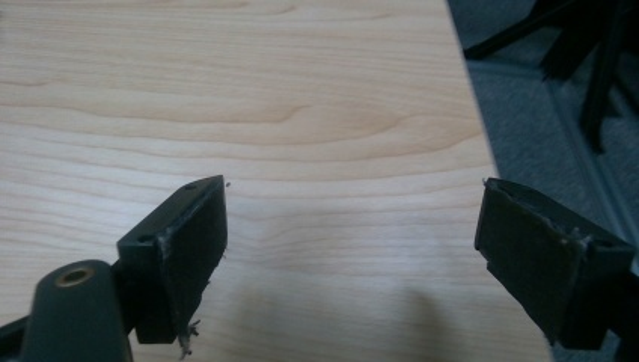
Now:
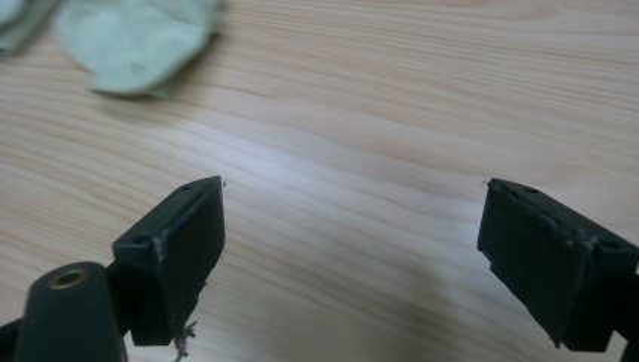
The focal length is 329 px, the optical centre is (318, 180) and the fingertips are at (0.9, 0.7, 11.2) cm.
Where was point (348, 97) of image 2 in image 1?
[115, 78]
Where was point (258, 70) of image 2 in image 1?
[26, 65]
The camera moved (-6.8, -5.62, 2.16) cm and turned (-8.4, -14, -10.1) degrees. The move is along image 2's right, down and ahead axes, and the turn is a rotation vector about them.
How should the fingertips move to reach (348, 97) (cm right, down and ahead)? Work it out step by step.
In image 1: (115, 78)
Lens distortion: small
With the camera's turn undone = (115, 78) rotated by (8.4, 14, 10.1) degrees = (227, 10)
Shift in x = 227 - 348 = -121 px
Pixels from centre = 227 - 318 = -91 px
Depth = (focal length × move right - pixels from centre × move ahead) / shift = (329 × (-6.8) - (-91) × 2.16) / (-121) = (-2237.2 - (-196.56)) / (-121) = -2040.64 / (-121) = 16.9 cm
Right of the camera = (x - centre x) × depth / focal length = (348 - 318) × 16.9 / 329 = 1.5 cm
Down from the camera = (y - centre y) × depth / focal length = (97 - 180) × 16.9 / 329 = -4.3 cm
Offset = (right, down, depth) - fingertips = (1.5, -4.3, 16.9) - (0.9, 0.7, 11.2) = (0.6, -5.0, 5.7) cm
Would closing now pinch that exact spot? no
